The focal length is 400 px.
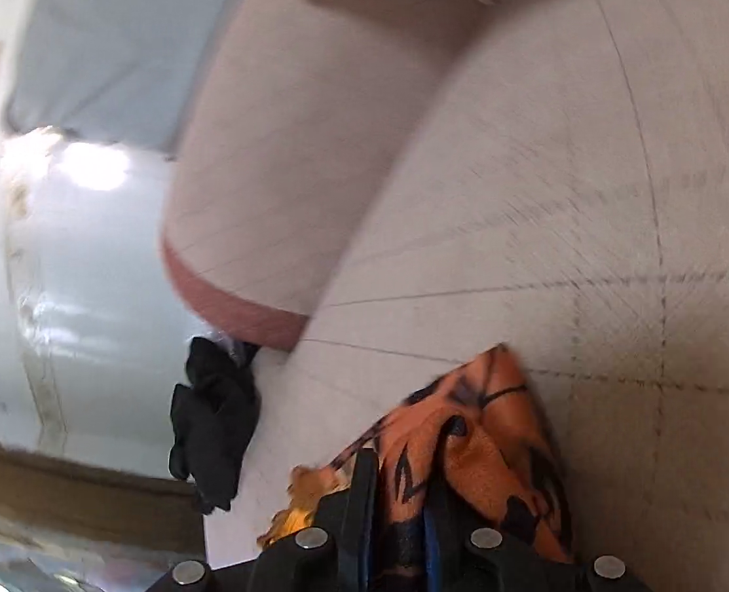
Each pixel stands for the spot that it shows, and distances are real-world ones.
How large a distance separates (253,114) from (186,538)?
1.160 meters

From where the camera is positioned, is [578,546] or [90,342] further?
[90,342]

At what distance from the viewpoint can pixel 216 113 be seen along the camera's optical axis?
1.172 feet

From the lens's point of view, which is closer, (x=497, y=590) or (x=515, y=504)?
(x=497, y=590)

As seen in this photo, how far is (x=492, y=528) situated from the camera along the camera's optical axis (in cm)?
7.1

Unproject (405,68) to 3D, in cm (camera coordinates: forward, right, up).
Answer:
(30.8, 3.3, 20.2)

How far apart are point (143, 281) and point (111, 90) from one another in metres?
0.449

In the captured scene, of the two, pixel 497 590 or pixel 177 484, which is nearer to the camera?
pixel 497 590

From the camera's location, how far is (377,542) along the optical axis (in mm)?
81

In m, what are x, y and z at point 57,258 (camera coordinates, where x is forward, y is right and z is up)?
(0.681, -0.673, 0.108)

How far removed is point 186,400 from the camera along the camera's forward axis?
1.707 ft

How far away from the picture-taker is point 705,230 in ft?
0.281

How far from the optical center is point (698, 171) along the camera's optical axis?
0.089m

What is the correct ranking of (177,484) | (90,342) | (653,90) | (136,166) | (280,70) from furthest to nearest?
(177,484) > (90,342) > (136,166) > (280,70) > (653,90)

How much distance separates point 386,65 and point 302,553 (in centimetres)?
35.3

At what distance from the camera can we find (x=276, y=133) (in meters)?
0.356

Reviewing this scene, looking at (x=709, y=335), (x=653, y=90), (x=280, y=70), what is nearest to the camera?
(x=709, y=335)

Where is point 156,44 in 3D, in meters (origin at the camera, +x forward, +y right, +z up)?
(0.391, -0.270, 0.337)

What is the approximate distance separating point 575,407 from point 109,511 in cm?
127.9

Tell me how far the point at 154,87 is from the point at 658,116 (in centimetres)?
55.1

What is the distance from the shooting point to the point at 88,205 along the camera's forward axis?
2.082 ft

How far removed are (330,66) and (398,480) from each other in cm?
33.7

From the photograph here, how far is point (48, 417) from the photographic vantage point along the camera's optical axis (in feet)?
3.036
